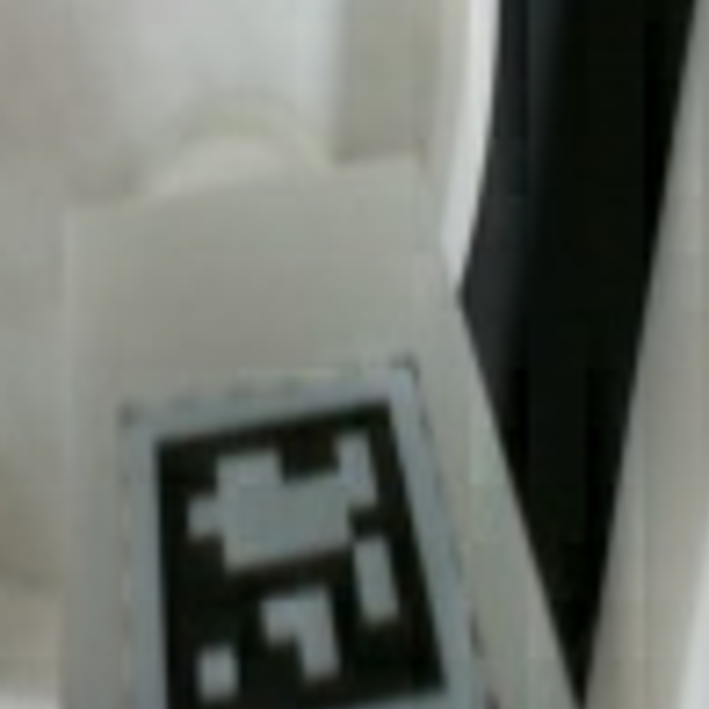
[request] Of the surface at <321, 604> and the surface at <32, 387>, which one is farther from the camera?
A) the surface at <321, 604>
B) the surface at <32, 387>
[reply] B
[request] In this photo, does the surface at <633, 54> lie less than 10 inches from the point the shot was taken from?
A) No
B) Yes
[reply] B
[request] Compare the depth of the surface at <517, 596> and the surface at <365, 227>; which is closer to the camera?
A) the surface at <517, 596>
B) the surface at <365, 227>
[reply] A
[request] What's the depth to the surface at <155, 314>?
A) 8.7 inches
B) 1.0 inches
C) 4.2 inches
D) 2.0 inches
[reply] C
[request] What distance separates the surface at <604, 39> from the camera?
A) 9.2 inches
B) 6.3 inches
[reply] B
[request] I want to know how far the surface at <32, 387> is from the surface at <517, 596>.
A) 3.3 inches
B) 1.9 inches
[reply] A
